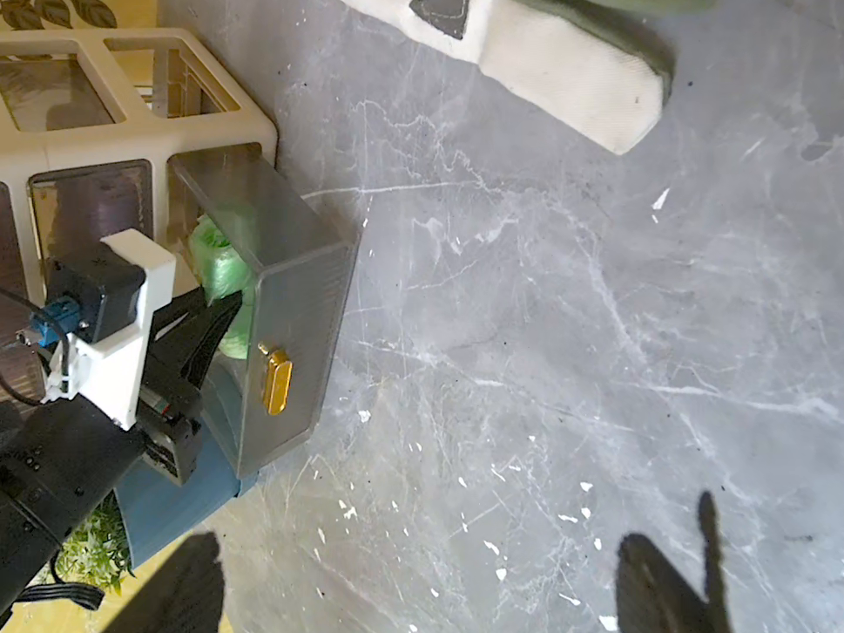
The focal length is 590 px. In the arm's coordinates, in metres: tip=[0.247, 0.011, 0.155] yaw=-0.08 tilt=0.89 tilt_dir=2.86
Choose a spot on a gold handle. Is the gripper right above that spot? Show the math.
Gold handle: at (277, 368)
Where the gripper would land: (777, 306)
Gap right in the picture ≈ -0.239 m
Gap up in the picture ≈ -0.107 m
Picture right, in the arm's axes = (cos(yaw), sin(yaw)) = (cos(-0.08), sin(-0.08)) = (0.997, -0.080)
Picture up, in the arm's axes = (-sin(yaw), cos(yaw)) = (0.080, 0.997)
Move = gap right × picture right + gap up × picture up = -0.239 × (0.997, -0.080) + (-0.107) × (0.080, 0.997) = (-0.247, -0.088) m
Goal = tip + move = (0.247, 0.011) + (-0.247, -0.088) = (0.000, -0.077) m
Distance to move = √((-0.247)² + (-0.088)²) = 0.262 m
Lined up (within 0.02 m)? 0.262 ≥ 0.02, so no
